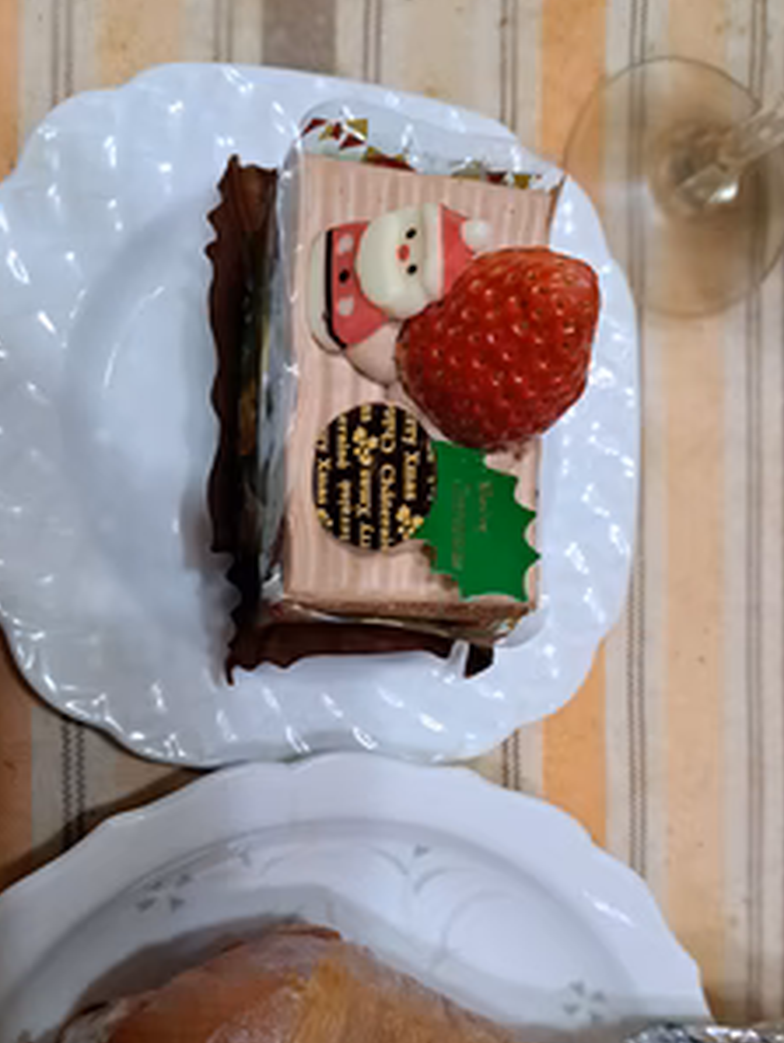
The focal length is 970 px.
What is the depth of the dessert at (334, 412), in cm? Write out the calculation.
Edge pixels: (362, 118), (362, 653)
True size ≈ 11.9 cm
Size in pixels = 653 - 118 = 535 px
Depth = focal length · true size / size in pixels = 970 · 11.9 / 535 = 21.6 cm
